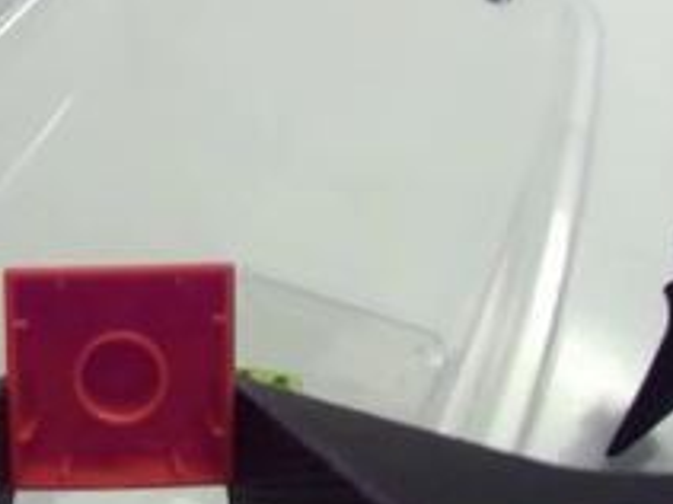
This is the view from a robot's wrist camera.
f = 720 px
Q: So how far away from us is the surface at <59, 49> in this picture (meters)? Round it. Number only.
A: 0.23
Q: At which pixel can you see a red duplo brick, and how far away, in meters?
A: <122, 371>, 0.10m
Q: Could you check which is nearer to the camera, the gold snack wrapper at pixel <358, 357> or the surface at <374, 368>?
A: Not in the image
